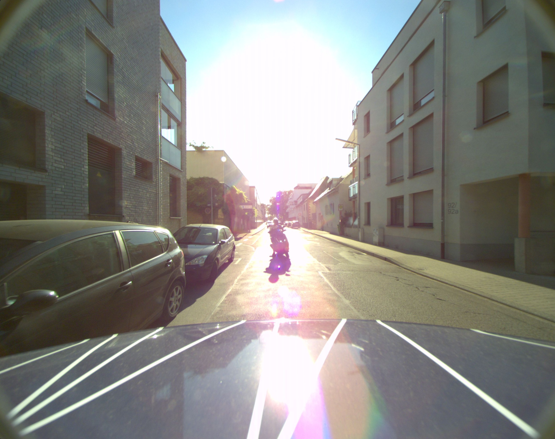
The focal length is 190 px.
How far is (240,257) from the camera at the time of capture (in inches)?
368

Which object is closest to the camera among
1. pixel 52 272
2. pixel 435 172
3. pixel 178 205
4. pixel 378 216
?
pixel 52 272

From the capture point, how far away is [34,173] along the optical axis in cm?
425

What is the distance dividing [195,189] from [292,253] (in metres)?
13.4

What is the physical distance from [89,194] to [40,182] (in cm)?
132

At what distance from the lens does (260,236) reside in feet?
68.8

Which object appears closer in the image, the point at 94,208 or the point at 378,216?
the point at 94,208

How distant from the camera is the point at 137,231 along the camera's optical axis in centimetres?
723

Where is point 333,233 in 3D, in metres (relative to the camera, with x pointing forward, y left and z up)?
(22.13, -6.18, -1.40)

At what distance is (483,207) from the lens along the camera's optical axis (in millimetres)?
6763

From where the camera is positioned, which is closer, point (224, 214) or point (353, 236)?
point (353, 236)

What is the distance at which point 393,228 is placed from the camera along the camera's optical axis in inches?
431

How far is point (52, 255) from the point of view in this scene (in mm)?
1688

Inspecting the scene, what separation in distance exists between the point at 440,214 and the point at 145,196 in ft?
37.7

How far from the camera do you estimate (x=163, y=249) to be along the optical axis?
3283mm

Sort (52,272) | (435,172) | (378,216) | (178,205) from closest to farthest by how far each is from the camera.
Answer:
(52,272) < (435,172) < (178,205) < (378,216)

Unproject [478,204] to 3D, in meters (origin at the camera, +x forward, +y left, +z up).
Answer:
(6.74, -6.92, 0.60)

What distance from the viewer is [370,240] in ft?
41.7

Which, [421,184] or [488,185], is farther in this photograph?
[421,184]

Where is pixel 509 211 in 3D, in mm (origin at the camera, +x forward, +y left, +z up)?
(6776, -8026, 365)

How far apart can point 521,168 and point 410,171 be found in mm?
4228

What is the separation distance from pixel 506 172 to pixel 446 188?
1.83m

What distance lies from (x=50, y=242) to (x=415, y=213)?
11.3 metres
